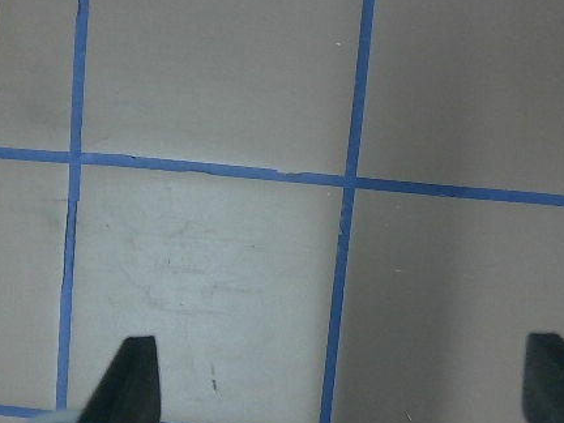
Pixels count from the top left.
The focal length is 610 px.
Which of pixel (x=462, y=337) or pixel (x=539, y=341) is the shorter distance from the camera?
pixel (x=539, y=341)
What depth would a depth sensor at the camera report for pixel (x=148, y=26), in millimeters? No need to be exact.
514
how far away is pixel (x=402, y=291) from the camera in this shot
[millimeters] No need to be exact.
534
Guess how far pixel (x=47, y=62) is from the lens. [millimeters] No need to be exact.
522
Checking: how far is pixel (x=402, y=278) from my camera right now, in millimeters? No need to be exact.
532
Find the depth of pixel (x=560, y=81). [millimeters] No need to be exact.
505
